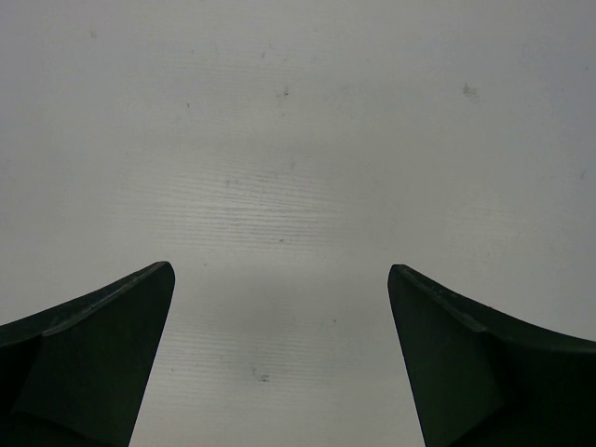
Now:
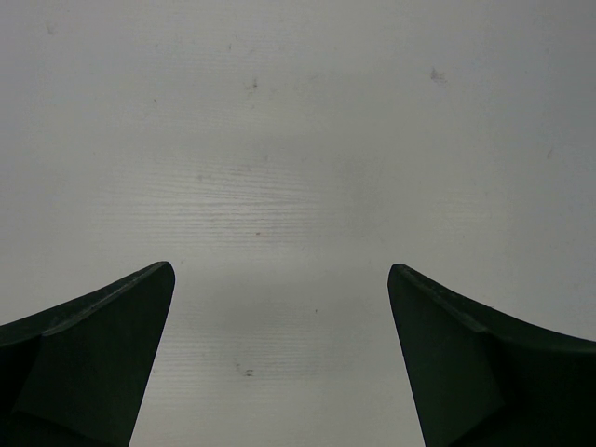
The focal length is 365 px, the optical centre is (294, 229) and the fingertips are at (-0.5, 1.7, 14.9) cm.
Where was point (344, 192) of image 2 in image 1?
[369, 203]
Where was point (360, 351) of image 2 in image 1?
[378, 363]
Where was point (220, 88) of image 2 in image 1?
[251, 94]
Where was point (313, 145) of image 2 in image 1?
[341, 155]
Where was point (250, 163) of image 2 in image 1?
[277, 170]
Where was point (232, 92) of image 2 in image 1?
[263, 99]
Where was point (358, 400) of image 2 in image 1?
[373, 413]
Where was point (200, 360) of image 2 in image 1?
[217, 363]
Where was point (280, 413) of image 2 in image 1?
[294, 420]
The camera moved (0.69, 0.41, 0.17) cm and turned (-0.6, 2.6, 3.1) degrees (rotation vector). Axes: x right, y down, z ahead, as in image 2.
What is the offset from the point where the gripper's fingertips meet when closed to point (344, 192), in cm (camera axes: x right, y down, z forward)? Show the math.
Same point in image 1: (369, 203)
Lens distortion: small
Corrected for the turn = (369, 203) rotated by (0.6, -2.6, -3.1) degrees = (350, 196)
Shift in x = 350 − 344 = 6 px, too small to triangulate
Estimated depth ≈ 36.0 cm
Right of the camera = (x − centre x) × depth / focal length = (344 − 294) × 36.0 / 365 = 4.9 cm
Down from the camera = (y − centre y) × depth / focal length = (192 − 229) × 36.0 / 365 = -3.6 cm
From the fingertips = (right, down, depth) − fingertips = (4.9, -3.6, 36.0) − (-0.5, 1.7, 14.9) = (5.4, -5.3, 21.1) cm
Between the fingers? no
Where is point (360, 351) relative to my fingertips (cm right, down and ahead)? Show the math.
Same point in image 1: (378, 363)
Lens distortion: small
Corrected for the turn = (378, 363) rotated by (0.6, -2.6, -3.1) degrees = (367, 353)
Shift in x = 367 − 360 = 7 px, too small to triangulate
Estimated depth ≈ 35.4 cm
Right of the camera = (x − centre x) × depth / focal length = (360 − 294) × 35.4 / 365 = 6.4 cm
Down from the camera = (y − centre y) × depth / focal length = (351 − 229) × 35.4 / 365 = 11.8 cm
From the fingertips = (right, down, depth) − fingertips = (6.4, 11.8, 35.4) − (-0.5, 1.7, 14.9) = (6.9, 10.1, 20.5) cm
Between the fingers? no
